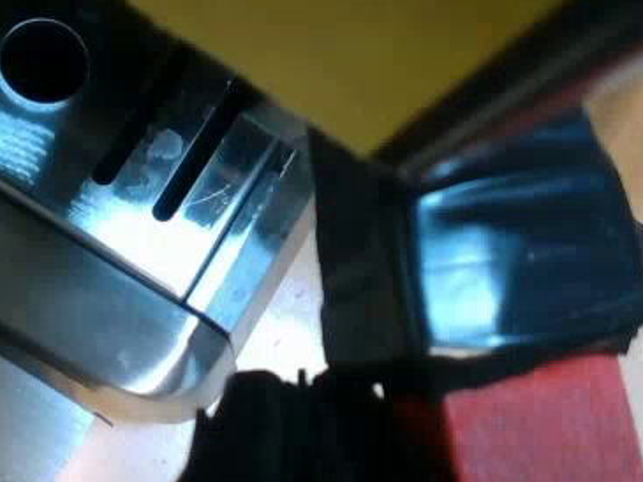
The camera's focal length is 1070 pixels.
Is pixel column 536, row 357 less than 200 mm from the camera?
yes
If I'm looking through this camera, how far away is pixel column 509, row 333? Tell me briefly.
98 mm from the camera.
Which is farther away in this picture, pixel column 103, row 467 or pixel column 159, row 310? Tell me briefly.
Pixel column 103, row 467 lies farther out.
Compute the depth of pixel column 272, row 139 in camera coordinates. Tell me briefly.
Close to 248 mm.
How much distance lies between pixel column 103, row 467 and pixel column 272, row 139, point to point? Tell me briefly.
Around 99 mm.
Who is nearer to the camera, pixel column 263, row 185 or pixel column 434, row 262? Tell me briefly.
It's pixel column 434, row 262.
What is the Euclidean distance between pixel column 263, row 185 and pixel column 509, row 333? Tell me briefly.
153 mm or so.
